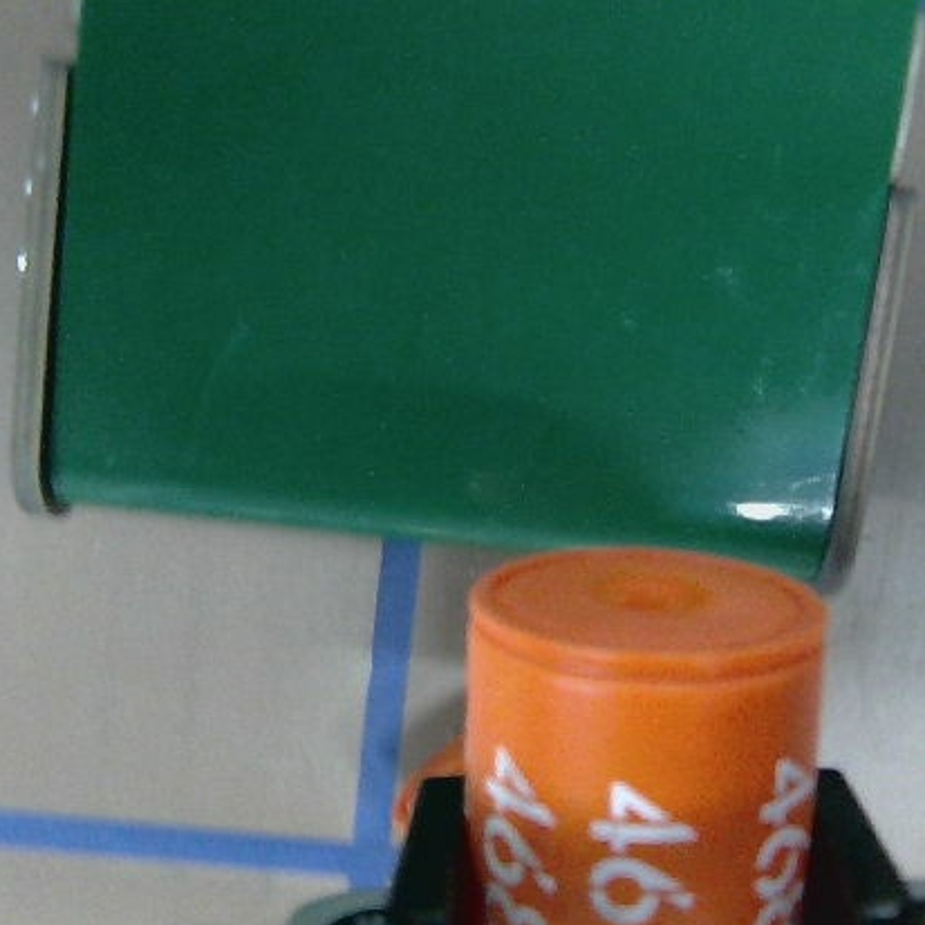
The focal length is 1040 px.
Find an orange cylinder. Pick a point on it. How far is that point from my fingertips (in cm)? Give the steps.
Where the fingertips would meet: pixel (639, 824), depth ≈ 16.0 cm
Orange cylinder: pixel (646, 681), depth ≈ 12.0 cm
Forward = object depth - fingertip depth = 12.0 - 16.0 = -4.0 cm
Right of the fingertips ≈ -0.2 cm
Down from the fingertips ≈ -3.1 cm
Total distance = sqrt(forward^2 + right^2 + down^2) = sqrt((-4.0)^2 + (-0.2)^2 + (-3.1)^2) = 5.1 cm
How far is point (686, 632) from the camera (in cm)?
12.8
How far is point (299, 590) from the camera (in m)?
0.268
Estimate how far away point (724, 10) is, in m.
0.189
